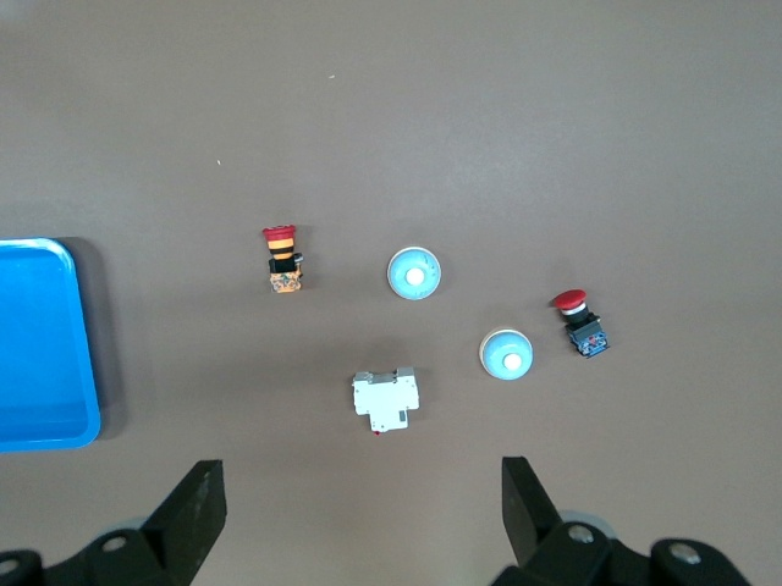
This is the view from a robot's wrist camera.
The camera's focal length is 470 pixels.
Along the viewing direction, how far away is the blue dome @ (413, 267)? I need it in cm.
54.6 cm, roughly.
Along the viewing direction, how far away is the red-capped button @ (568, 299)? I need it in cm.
56.3 cm, roughly.
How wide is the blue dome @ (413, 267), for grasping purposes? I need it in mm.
Just about 61 mm.
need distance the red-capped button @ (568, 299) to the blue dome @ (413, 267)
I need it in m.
It's about 0.190 m.
